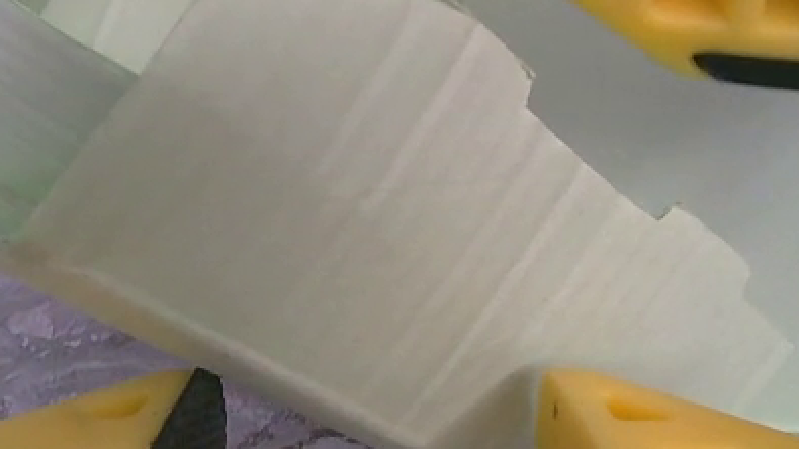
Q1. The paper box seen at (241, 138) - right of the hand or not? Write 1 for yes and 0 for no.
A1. 0

